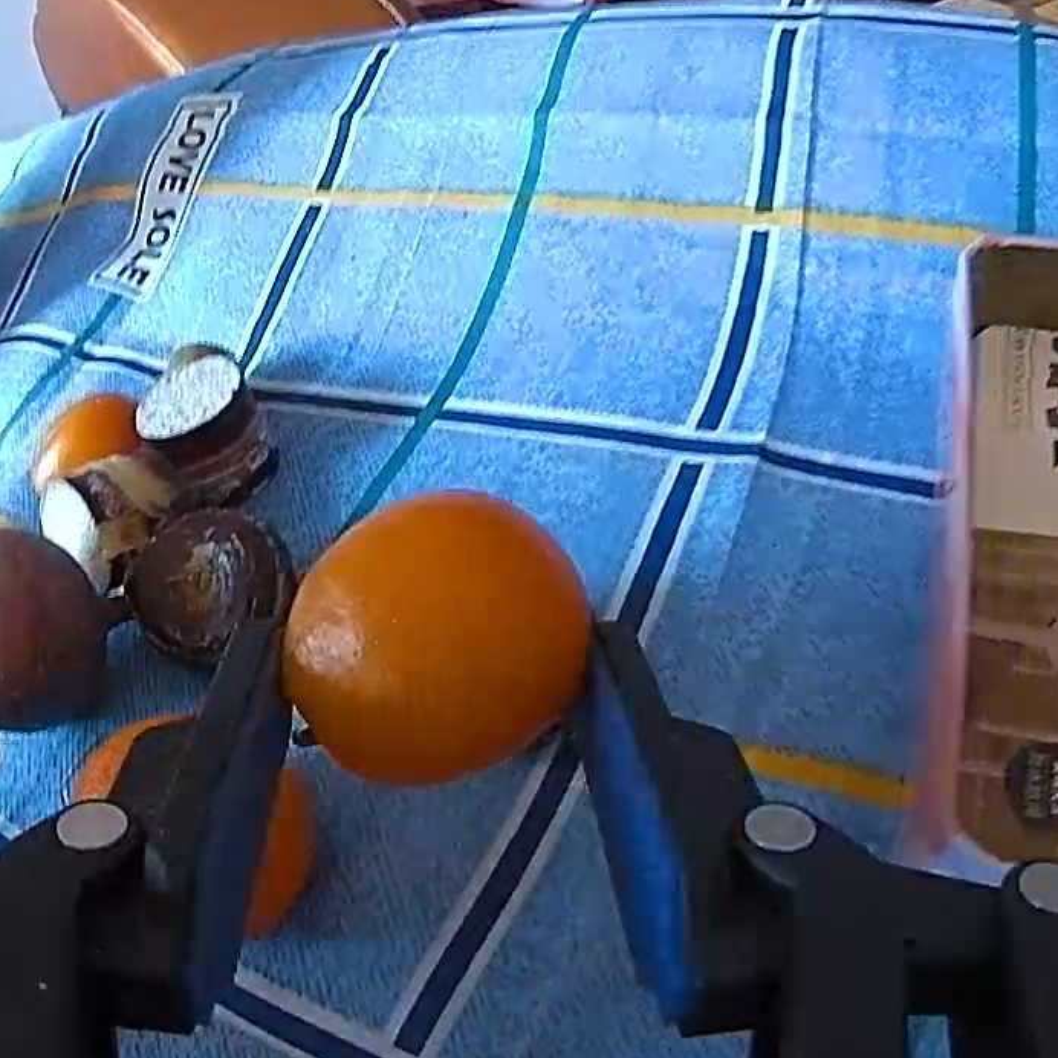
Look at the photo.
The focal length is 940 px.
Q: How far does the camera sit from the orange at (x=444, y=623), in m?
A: 0.103 metres.
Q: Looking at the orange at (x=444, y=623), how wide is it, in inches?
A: 1.5 inches.
